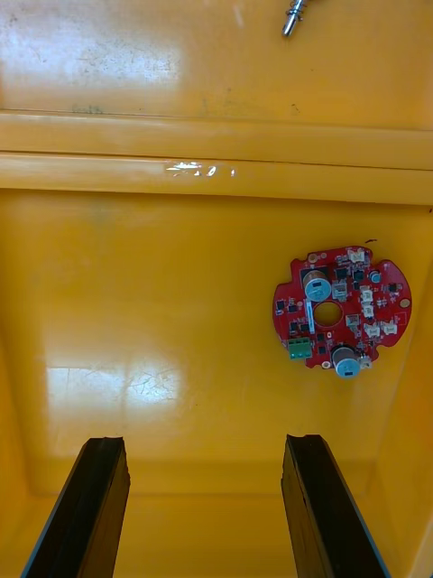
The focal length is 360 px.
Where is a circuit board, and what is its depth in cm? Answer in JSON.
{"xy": [370, 305], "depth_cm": 23.1}
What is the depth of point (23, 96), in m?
0.200
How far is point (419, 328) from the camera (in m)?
0.254
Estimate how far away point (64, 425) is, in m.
0.285
